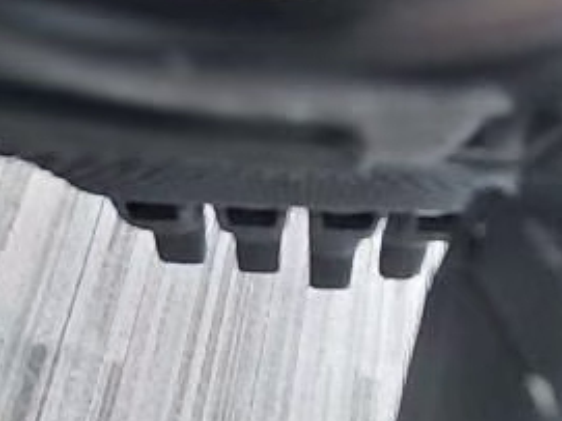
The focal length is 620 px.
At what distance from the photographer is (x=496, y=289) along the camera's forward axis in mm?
57

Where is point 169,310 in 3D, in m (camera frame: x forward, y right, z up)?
(0.649, -0.117, -0.106)

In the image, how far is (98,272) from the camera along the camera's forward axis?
62.9 centimetres

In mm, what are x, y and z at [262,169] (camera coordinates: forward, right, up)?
(67, -2, 4)

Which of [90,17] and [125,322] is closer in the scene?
[90,17]

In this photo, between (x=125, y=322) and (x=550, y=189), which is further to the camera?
(x=125, y=322)

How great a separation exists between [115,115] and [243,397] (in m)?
0.63

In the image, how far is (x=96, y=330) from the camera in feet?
2.00

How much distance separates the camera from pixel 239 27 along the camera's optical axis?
0.171 ft

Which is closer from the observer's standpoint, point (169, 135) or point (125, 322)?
point (169, 135)

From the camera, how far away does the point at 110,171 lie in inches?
2.86

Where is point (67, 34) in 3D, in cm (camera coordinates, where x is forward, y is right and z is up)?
(5.3, -1.7, 1.4)

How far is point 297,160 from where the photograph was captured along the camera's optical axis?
0.209ft

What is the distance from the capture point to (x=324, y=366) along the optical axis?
0.71 meters

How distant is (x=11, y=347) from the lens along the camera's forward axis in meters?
0.57

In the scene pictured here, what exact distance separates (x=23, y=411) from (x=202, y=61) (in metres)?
0.59

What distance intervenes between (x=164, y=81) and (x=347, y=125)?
1.7 cm

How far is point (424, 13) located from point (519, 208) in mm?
20

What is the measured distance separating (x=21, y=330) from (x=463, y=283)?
59.1 centimetres

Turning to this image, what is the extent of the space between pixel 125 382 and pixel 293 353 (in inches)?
7.60

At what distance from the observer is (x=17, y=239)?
605mm
